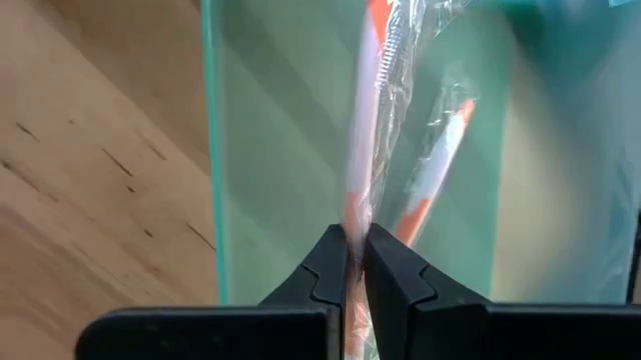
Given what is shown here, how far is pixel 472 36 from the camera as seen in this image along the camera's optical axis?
0.180 meters

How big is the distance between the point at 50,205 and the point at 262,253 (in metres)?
0.084

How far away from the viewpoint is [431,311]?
5.5 cm

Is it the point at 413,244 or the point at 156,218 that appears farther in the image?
the point at 413,244

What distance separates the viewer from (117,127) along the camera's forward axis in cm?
12.4

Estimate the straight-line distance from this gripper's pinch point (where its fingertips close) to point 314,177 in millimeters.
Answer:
56

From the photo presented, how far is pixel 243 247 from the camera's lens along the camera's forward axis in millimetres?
149

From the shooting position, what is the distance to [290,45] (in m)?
0.145

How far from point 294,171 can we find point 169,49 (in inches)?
2.84

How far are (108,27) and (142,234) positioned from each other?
80 millimetres

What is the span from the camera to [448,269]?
20.1 cm

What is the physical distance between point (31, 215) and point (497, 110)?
0.760ft

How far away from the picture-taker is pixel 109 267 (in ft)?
0.425

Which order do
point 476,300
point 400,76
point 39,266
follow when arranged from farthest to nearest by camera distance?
point 400,76 > point 39,266 > point 476,300

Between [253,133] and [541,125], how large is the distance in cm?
17.6

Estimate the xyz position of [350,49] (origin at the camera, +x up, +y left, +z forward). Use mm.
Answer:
(63, -11, 156)

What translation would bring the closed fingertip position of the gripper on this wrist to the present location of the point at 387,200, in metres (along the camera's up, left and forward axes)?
(0.007, -0.021, 0.063)

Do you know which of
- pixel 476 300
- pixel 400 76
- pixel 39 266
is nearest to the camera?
pixel 476 300

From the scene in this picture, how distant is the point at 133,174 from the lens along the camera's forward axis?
128mm

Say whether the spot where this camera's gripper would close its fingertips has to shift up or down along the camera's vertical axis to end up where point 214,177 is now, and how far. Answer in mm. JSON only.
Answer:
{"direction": "up", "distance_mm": 19}

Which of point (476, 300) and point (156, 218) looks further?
point (156, 218)

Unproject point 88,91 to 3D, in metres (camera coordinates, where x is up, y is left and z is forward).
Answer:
(0.033, 0.088, 0.119)

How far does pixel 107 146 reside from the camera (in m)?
0.124

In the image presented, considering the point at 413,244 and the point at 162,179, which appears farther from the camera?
the point at 413,244

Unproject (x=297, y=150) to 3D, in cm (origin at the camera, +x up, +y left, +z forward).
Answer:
(1.4, 1.4, 15.3)

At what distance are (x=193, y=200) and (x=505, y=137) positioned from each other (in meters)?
0.183

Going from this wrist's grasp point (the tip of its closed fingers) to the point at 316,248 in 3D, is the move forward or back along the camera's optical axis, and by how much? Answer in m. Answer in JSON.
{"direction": "back", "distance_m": 0.025}
